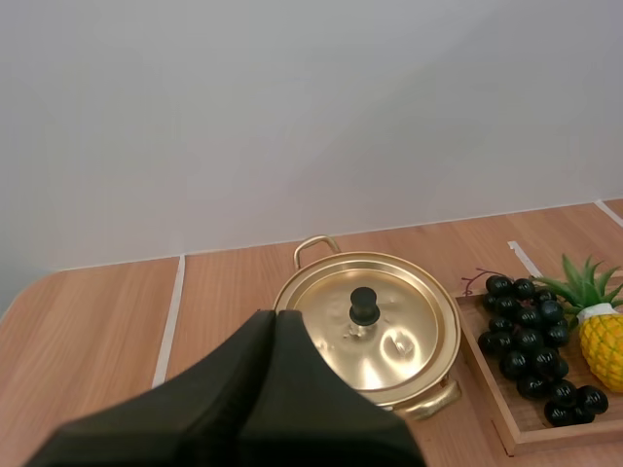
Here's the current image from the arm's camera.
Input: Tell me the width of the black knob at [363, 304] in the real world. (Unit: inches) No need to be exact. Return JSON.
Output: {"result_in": 1}
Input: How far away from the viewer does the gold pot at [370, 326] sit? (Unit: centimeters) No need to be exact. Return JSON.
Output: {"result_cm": 33}
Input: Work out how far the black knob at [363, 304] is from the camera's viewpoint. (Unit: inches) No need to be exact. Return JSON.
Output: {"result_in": 13}
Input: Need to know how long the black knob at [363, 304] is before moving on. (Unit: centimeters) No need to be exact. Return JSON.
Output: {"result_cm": 3}
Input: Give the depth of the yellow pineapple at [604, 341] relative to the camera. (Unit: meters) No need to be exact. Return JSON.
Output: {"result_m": 0.33}
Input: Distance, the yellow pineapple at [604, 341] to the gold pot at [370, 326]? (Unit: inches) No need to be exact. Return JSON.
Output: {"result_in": 8}
